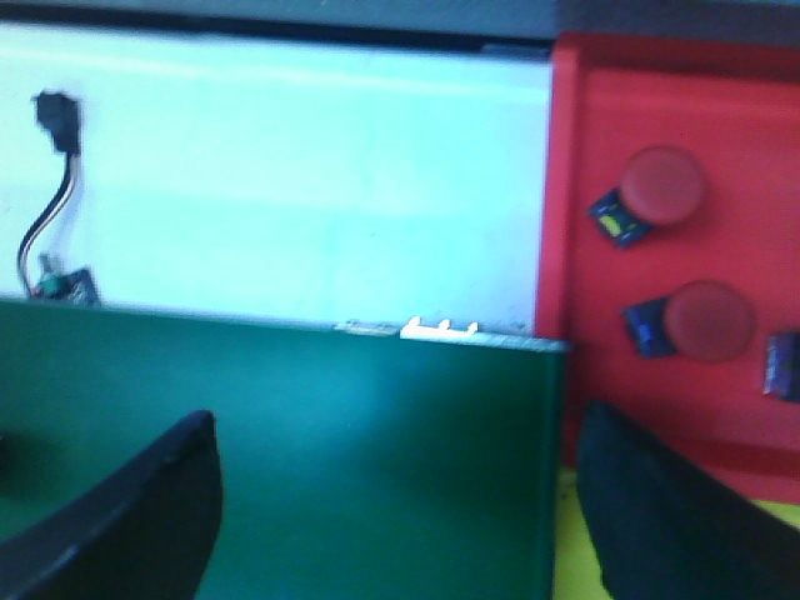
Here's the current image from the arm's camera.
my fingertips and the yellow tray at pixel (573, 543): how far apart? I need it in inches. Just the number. 10.5
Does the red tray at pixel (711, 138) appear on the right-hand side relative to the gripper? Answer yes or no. yes
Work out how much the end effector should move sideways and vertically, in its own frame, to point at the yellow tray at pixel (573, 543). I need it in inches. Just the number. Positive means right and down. 3.7, 7.2
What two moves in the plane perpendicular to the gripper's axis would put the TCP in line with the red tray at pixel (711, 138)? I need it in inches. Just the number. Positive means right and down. 6.9, -1.0
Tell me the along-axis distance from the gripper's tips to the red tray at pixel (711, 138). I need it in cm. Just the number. 26.5
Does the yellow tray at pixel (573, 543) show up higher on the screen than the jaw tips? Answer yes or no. no
